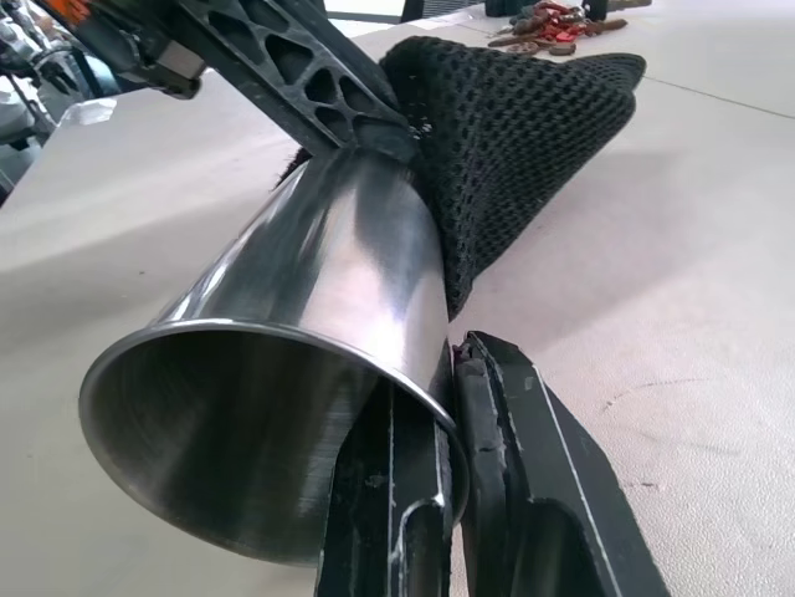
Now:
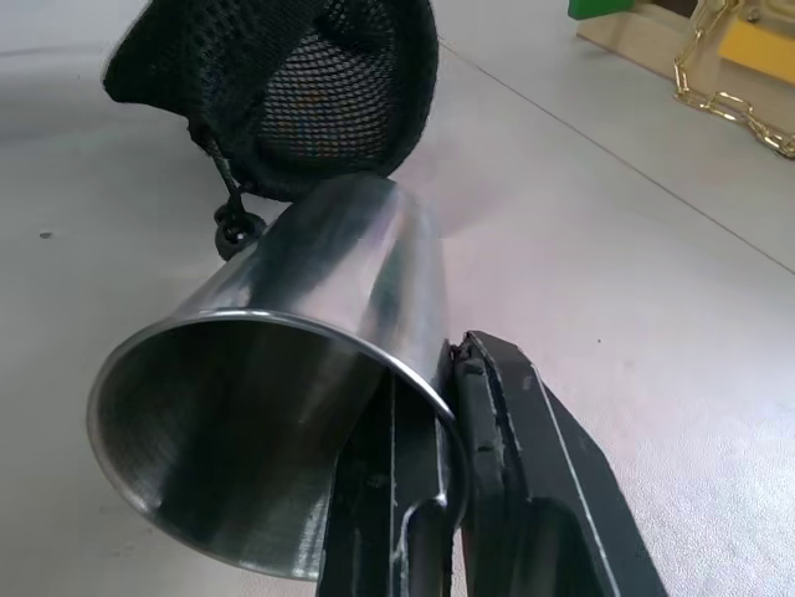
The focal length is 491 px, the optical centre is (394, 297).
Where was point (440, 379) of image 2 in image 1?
on the gripper
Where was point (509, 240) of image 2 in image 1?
out of view
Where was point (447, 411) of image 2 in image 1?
on the gripper
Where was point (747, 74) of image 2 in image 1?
out of view
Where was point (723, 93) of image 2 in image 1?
out of view
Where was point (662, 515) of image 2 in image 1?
out of view
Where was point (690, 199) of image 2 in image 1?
out of view
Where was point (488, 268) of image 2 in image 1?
out of view
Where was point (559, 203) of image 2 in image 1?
out of view
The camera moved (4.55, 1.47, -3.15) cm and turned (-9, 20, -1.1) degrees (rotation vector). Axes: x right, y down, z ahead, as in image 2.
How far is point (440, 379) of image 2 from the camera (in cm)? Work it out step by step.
Match in image 1: it moves with the camera, so can't triangulate
Depth ~ 7.1 cm
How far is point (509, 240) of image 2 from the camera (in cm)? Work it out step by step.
Match in image 1: out of view, so can't triangulate
Depth ~ 19.1 cm
